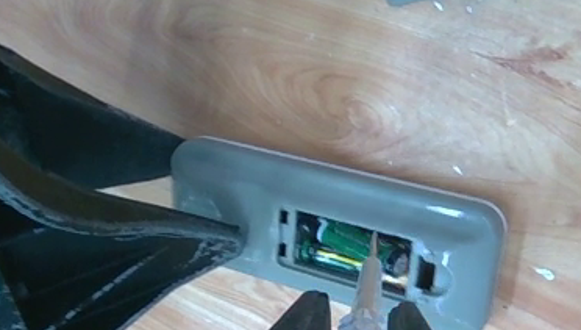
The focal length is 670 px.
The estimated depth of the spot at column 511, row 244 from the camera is 22.2 cm.
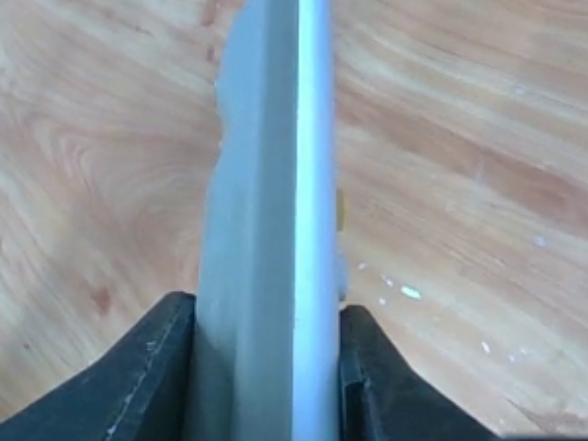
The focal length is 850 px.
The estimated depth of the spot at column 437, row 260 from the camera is 31.1 cm.
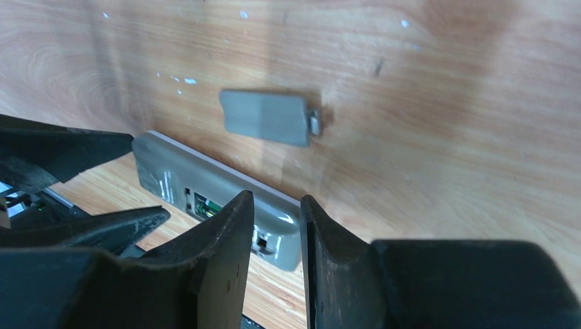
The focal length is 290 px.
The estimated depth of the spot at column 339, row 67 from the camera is 12.0 cm.
